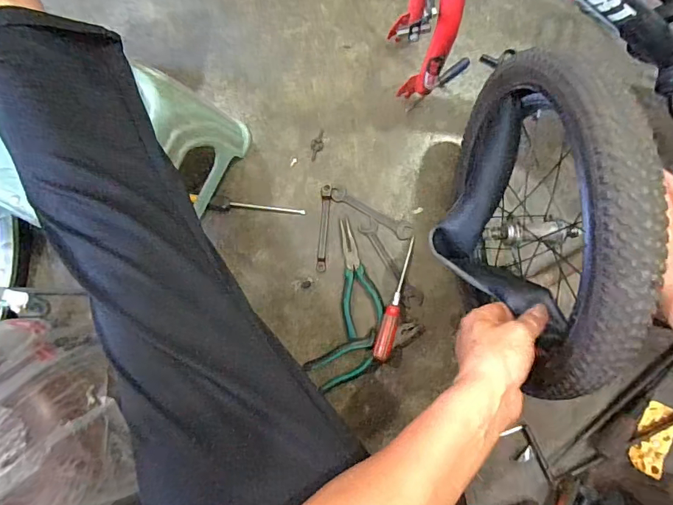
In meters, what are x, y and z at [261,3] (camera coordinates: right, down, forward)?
(-0.126, -0.420, 0.732)

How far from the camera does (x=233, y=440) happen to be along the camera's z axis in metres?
0.361

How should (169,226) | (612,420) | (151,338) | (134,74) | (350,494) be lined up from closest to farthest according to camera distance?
(350,494), (151,338), (169,226), (134,74), (612,420)

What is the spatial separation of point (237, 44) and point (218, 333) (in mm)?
542

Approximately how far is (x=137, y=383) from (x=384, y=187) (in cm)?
48.1

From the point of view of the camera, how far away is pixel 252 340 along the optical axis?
1.344ft

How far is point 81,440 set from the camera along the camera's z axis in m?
0.447

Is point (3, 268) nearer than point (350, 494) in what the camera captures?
No

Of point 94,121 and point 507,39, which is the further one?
point 507,39

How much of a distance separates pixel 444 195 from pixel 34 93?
0.553 metres

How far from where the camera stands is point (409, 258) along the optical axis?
27.73 inches

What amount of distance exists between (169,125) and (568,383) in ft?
1.711

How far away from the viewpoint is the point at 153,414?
35.5 centimetres

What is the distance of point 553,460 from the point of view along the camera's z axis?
0.685m

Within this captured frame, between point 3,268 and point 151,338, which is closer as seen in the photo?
point 151,338

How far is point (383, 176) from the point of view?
2.350 ft

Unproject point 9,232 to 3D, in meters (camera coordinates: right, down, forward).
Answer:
(-0.515, -0.032, 0.683)

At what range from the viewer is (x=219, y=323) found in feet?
1.325

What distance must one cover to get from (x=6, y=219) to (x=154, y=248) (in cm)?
43.5

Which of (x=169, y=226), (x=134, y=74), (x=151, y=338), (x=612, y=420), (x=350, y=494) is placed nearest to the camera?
(x=350, y=494)

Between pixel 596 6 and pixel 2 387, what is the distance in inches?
28.97

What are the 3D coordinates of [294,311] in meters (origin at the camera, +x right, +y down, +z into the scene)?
(-0.070, 0.098, 0.715)

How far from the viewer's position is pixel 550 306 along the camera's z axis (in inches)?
17.36
